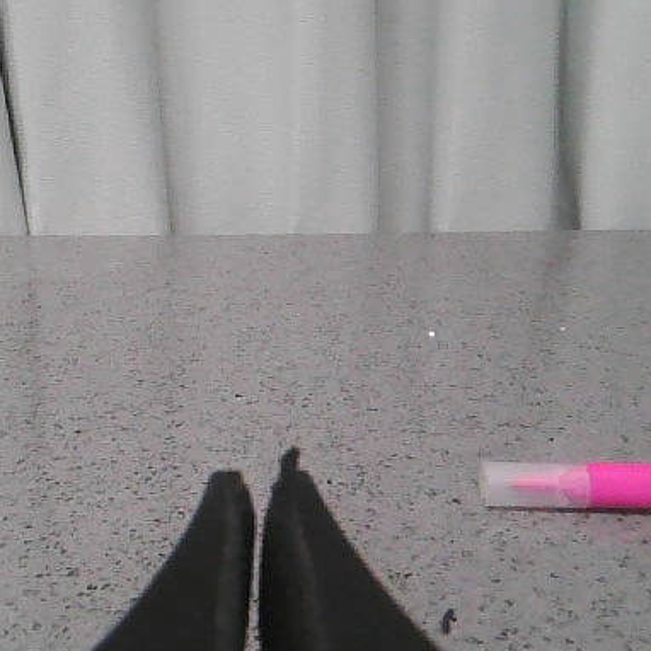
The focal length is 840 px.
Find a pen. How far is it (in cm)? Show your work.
Location: (639, 486)
Edge pixels: (642, 508), (643, 462)
Size in pixels = sqrt((643 - 642)^2 + (508 - 462)^2) = 46 px
True size: about 1.6 cm
Depth = focal length * true size / size in pixels = 840 * 1.6 / 46 = 29.2 cm
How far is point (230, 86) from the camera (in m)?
0.62
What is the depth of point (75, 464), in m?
0.33
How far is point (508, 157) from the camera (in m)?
0.63
